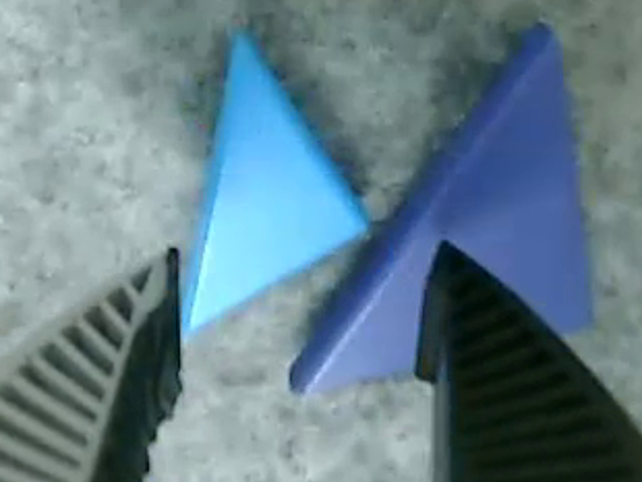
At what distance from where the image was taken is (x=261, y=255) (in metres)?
0.149

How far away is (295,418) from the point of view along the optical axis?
173mm

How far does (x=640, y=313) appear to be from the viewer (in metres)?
0.167

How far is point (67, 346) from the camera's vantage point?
4.07 inches

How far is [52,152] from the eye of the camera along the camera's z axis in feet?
0.481

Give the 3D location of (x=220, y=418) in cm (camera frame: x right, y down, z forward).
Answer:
(-1.8, 3.1, 17.2)

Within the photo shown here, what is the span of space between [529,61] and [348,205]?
35mm

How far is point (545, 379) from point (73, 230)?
82 mm

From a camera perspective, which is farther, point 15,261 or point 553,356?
point 15,261

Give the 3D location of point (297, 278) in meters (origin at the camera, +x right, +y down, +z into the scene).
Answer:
(-0.004, 0.006, 0.157)

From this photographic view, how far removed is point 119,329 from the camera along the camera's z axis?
0.108 metres

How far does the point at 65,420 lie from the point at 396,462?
0.096 metres

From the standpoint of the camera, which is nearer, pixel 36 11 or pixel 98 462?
pixel 98 462

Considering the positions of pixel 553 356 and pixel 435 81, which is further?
pixel 435 81

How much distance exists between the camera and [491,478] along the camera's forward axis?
0.303ft

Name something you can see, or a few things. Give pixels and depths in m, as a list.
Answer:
- light blue triangle (268, 185): 0.143 m
- dark blue triangle (489, 214): 0.148 m

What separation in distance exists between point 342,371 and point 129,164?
0.050 meters

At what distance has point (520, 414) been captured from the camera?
0.101m
